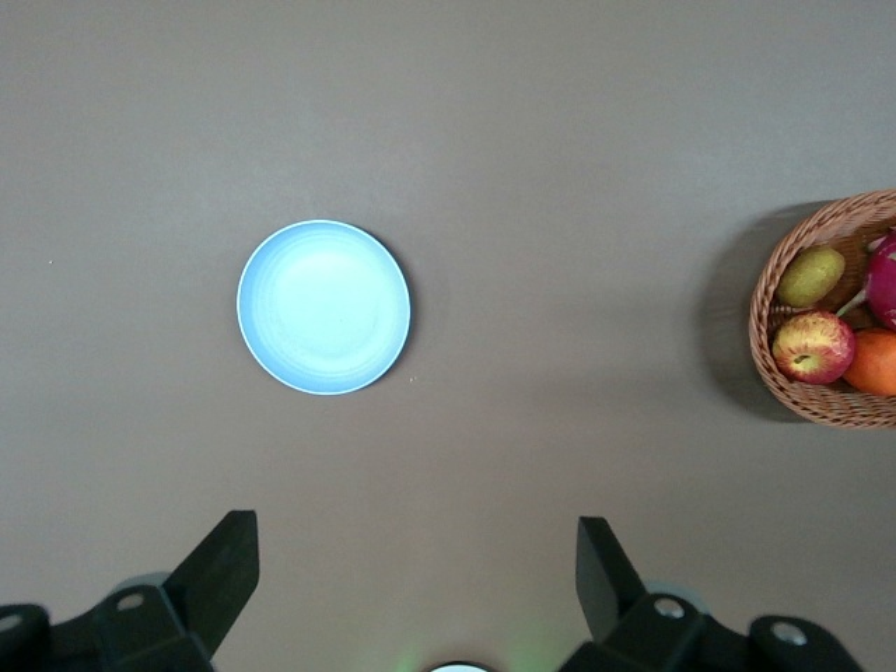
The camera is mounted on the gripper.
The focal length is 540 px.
[request] Could a parallel gripper set to 380 mm close around the blue plate at column 322, row 297? (Y/N)
[reply] Y
[request] Give me the depth of the apple at column 814, row 346. Use millimetres. A rough figure will do. Digits only.
[reply] 539
